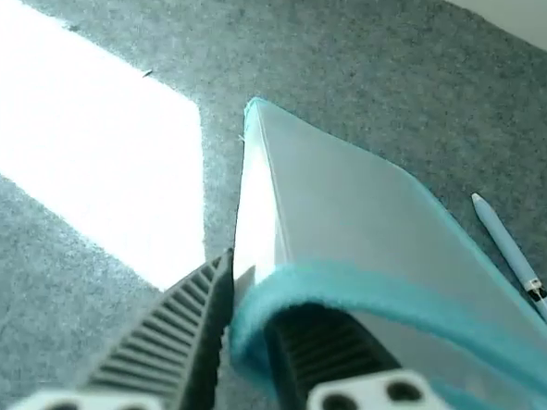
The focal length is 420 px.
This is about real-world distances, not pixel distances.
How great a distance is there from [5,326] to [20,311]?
1.1cm

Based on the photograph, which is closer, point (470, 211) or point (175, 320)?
point (175, 320)

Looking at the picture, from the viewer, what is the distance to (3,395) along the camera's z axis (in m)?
0.233

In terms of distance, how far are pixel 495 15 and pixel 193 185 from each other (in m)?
0.277

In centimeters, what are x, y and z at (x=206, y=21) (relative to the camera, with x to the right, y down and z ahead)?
(-5.2, -14.4, 33.1)

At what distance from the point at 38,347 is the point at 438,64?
1.087 ft

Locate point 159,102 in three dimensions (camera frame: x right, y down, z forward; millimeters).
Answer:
(-82, -74, 303)

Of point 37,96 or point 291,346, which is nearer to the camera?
point 291,346

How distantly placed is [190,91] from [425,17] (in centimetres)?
19.7

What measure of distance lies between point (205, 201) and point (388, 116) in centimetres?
14.5

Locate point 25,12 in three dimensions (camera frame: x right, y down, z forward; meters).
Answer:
(-0.192, -0.149, 0.328)

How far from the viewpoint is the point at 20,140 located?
28.9 centimetres

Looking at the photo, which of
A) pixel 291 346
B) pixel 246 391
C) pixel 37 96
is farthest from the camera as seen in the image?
pixel 37 96

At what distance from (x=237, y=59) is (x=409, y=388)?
287 millimetres

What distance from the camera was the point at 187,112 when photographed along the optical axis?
300 millimetres

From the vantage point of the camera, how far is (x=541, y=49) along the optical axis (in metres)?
0.327

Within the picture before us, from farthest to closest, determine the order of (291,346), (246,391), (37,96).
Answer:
(37,96)
(246,391)
(291,346)

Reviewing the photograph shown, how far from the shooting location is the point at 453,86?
31.2 centimetres

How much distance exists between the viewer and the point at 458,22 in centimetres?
33.4

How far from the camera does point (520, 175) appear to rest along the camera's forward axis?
0.936ft

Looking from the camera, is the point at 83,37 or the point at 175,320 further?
the point at 83,37

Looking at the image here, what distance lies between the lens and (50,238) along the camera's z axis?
0.265m

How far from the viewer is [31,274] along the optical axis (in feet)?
0.842
